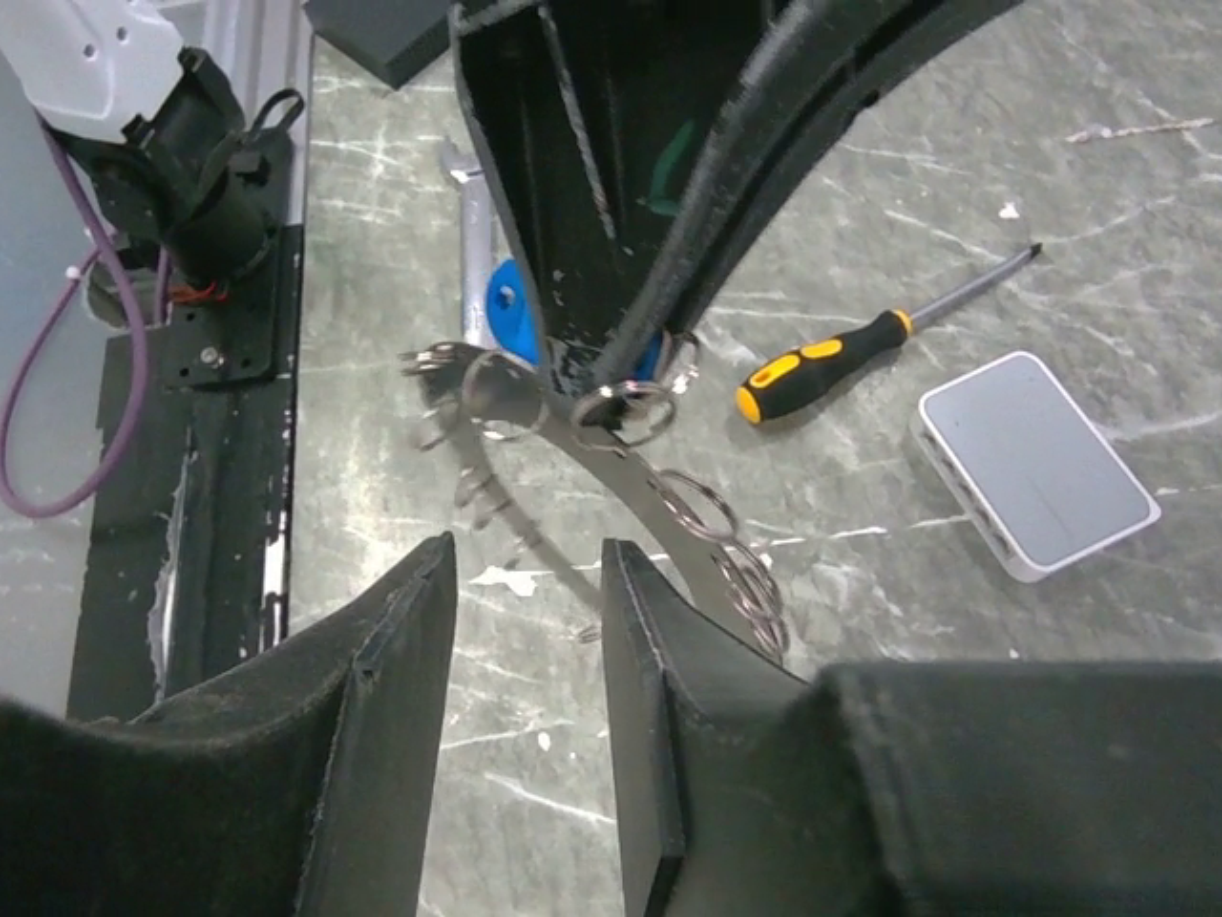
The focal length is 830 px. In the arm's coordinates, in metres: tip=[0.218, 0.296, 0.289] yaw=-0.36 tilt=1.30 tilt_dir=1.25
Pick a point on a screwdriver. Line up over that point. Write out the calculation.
Screwdriver: at (791, 383)
Going straight down, the gripper lands at: (625, 730)
Gap right in the image ≈ 0.093 m
Gap up in the image ≈ 0.168 m
Image right, in the arm's axes = (cos(yaw), sin(yaw)) = (cos(-0.36), sin(-0.36)) = (0.936, -0.352)
Image up, in the arm's axes = (-sin(yaw), cos(yaw)) = (0.352, 0.936)
Move = gap right · image right + gap up · image up = 0.093 · (0.936, -0.352) + 0.168 · (0.352, 0.936) = (0.146, 0.125) m
Target = tip + move = (0.218, 0.296) + (0.146, 0.125) = (0.364, 0.421) m
Distance to move = √(0.146² + 0.125²) = 0.192 m
Lined up before the move (within 0.02 m)? 0.192 ≥ 0.02, so no
